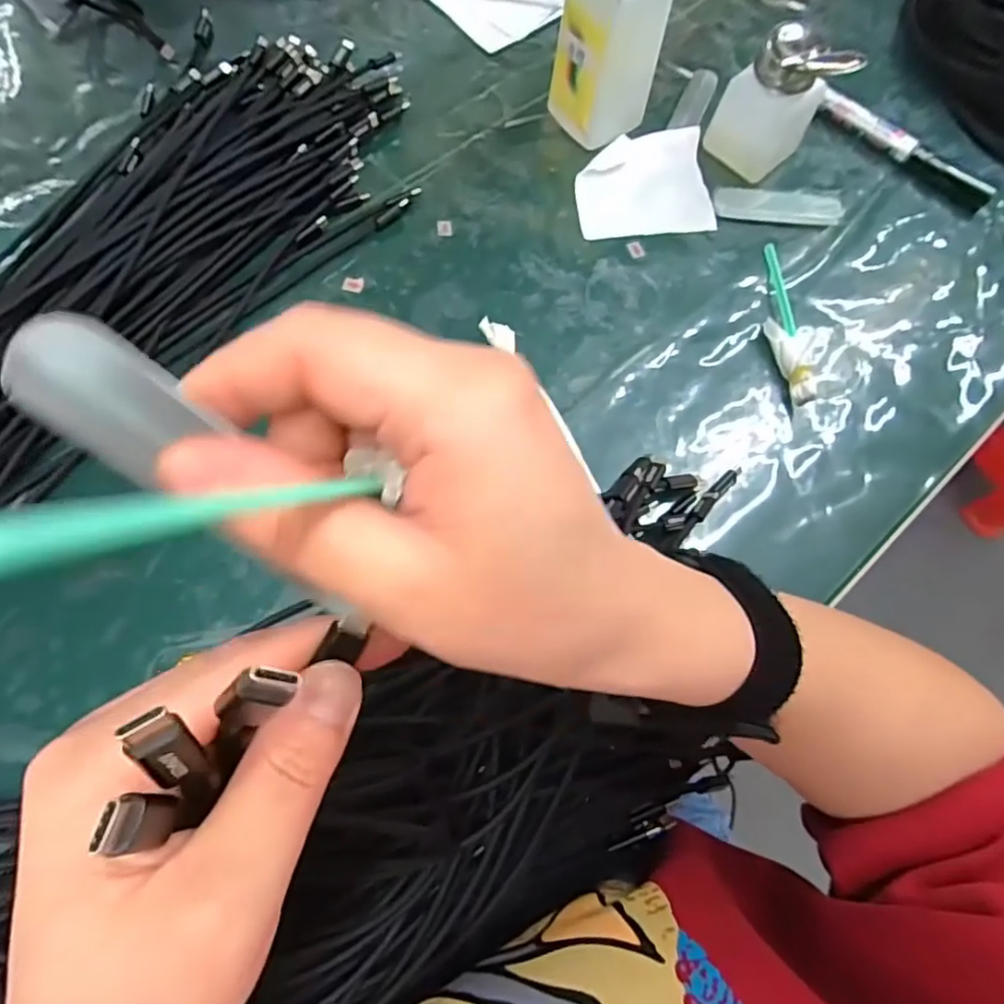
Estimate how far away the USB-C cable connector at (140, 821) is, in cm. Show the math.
Edge pixels: (96, 825), (176, 825)
Actual span ≈ 1.4 cm
Span in the image = 176 − 96 = 80 px
Focal length ≈ 610 px
Distance = focal length × actual span ÷ span in the image = 610 × 1.4 ÷ 80 = 10.7 cm
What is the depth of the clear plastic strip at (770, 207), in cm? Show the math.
Edge pixels: (712, 202), (845, 210)
Actual span ≈ 9.3 cm
Span in the image = √((845 − 712)² + (210 − 202)²) = 133 px
Distance = focal length × actual span ÷ span in the image = 610 × 9.3 ÷ 133 = 42.7 cm
